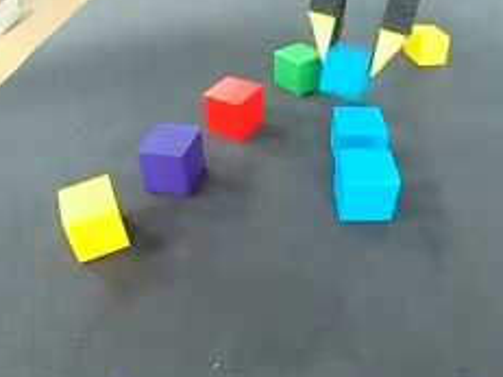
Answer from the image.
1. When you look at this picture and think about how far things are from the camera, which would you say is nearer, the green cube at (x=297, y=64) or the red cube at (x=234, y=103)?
The red cube is the nearer one.
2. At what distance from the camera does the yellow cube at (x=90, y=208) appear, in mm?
Maybe 212 millimeters.
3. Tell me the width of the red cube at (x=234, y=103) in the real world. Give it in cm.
4.0 centimeters, roughly.
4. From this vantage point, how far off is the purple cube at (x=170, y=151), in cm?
I'd estimate 24.4 centimeters.
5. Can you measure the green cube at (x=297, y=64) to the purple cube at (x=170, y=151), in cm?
Best guess: 13.5 centimeters.
